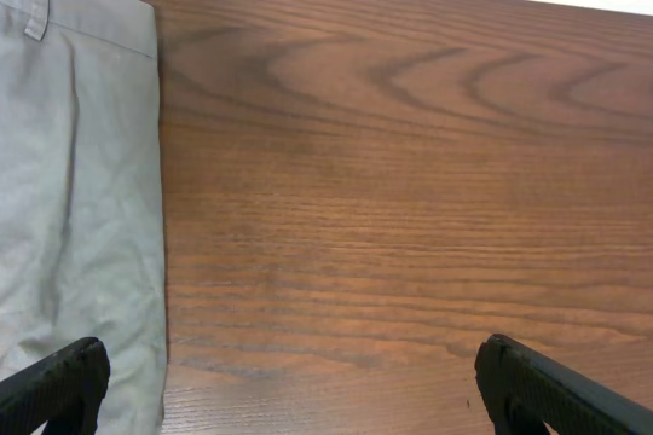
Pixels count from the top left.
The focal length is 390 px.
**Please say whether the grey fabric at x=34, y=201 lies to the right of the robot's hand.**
no

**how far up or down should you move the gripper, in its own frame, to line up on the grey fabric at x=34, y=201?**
2.5 centimetres down

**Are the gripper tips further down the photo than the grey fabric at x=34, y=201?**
yes

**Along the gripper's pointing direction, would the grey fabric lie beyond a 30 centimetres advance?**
no

